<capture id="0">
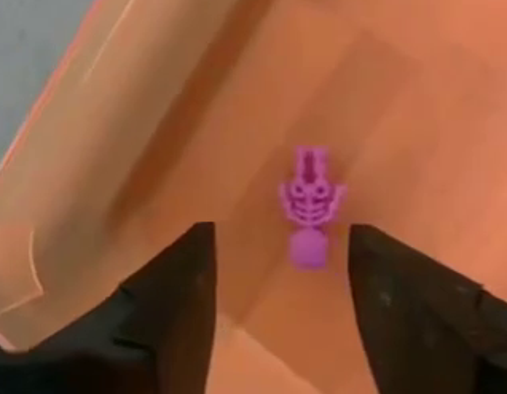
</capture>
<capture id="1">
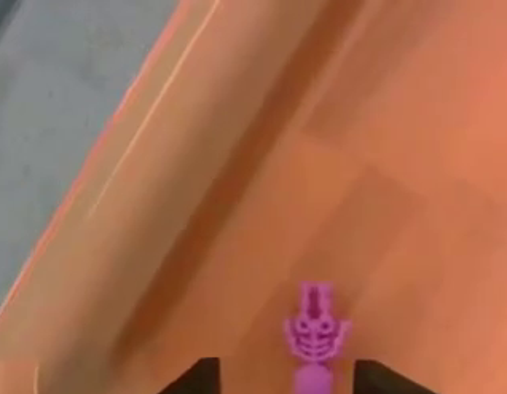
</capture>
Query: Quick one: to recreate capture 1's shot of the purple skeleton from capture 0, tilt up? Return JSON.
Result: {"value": "yes"}
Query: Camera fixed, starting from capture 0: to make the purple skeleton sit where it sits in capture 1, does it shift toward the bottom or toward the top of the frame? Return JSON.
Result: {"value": "toward the bottom"}
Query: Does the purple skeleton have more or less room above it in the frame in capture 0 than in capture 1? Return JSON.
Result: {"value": "less"}
